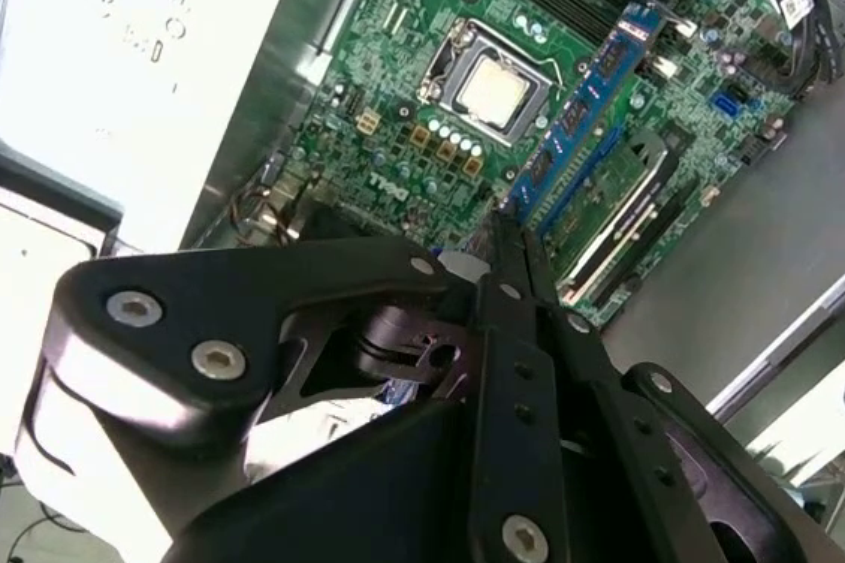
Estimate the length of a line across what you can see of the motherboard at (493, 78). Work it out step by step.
Actual size: about 24.7 cm
Endpoints: (348, 21), (733, 173)
Size in the image = sqrt((733 - 348)^2 + (173 - 21)^2) = 414 px
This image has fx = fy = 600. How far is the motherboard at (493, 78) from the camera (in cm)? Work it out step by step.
Depth = focal length * actual size / size in the image = 600 * 24.7 / 414 = 35.8 cm
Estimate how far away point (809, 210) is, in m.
0.300
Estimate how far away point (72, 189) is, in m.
0.225
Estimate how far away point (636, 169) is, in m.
0.304
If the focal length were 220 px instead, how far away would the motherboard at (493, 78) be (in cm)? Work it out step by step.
Depth = focal length * actual size / size in the image = 220 * 24.7 / 414 = 13.1 cm
